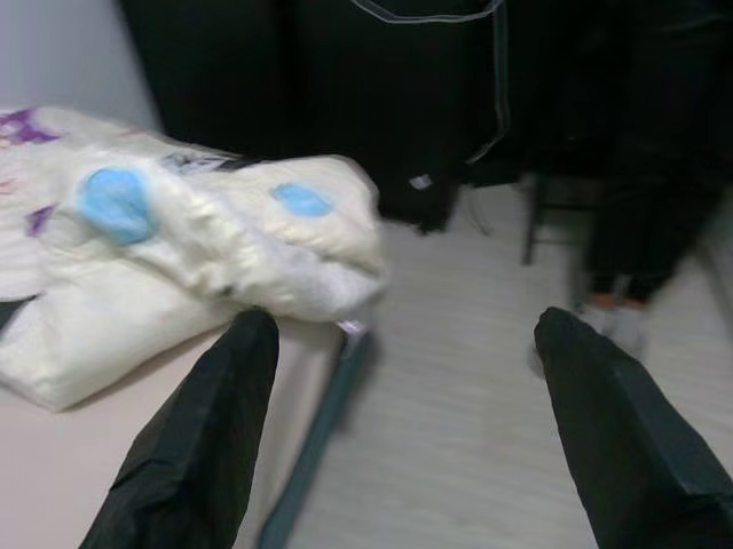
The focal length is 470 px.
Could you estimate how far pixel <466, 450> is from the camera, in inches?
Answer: Approximately 38.3 inches.
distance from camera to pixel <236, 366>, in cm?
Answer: Approximately 8.0 centimeters.
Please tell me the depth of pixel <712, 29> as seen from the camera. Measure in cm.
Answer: Approximately 82.9 centimeters.
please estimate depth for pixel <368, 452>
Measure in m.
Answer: Approximately 0.972 meters.
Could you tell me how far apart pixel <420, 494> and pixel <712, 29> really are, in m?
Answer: Approximately 1.004 meters.
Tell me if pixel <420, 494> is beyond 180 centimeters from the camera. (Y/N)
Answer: N.
